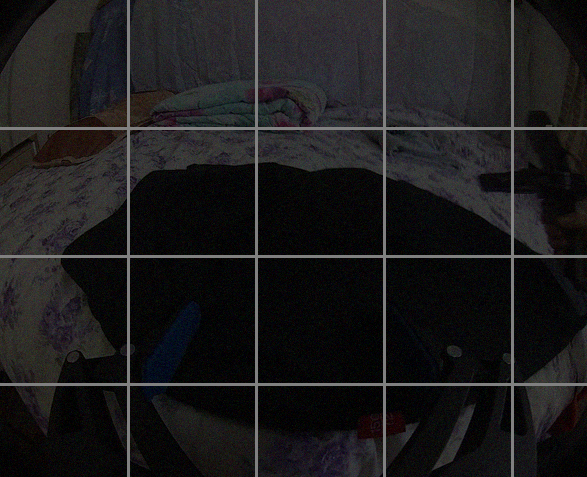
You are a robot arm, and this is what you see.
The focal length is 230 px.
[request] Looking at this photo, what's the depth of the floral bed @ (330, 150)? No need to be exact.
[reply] ~389 mm
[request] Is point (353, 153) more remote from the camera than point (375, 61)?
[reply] no
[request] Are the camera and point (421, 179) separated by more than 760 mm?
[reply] no
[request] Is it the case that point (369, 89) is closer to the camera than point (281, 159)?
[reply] no
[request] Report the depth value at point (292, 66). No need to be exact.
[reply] ~663 mm
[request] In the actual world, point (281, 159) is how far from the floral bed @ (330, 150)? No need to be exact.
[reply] ~129 mm
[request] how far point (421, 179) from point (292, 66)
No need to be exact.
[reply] ~664 mm
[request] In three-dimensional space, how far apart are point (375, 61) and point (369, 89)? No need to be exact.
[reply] ~126 mm
